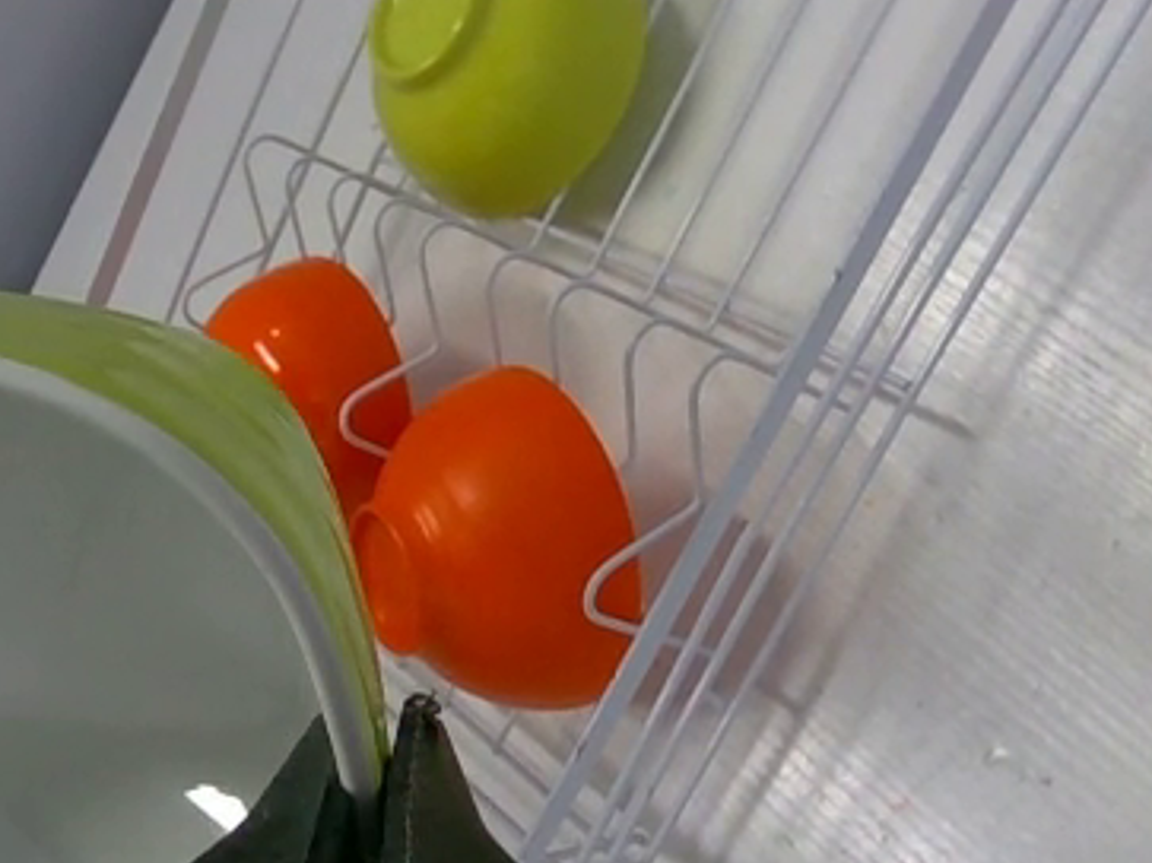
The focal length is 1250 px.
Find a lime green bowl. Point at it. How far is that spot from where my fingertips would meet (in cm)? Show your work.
Where the fingertips would meet: pixel (380, 741), depth ≈ 14.9 cm
Lime green bowl: pixel (509, 23), depth ≈ 43.0 cm
Forward = object depth - fingertip depth = 43.0 - 14.9 = 28.1 cm
Right of the fingertips ≈ 3.4 cm
Down from the fingertips ≈ -21.3 cm
Total distance = √(forward² + right² + down²) = √(28.1² + 3.4² + (-21.3)²) = 35.4 cm
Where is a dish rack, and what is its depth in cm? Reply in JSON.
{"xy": [890, 20], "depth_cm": 40.6}
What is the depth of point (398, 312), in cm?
54.5
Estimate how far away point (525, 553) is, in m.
0.356
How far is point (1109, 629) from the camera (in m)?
0.336
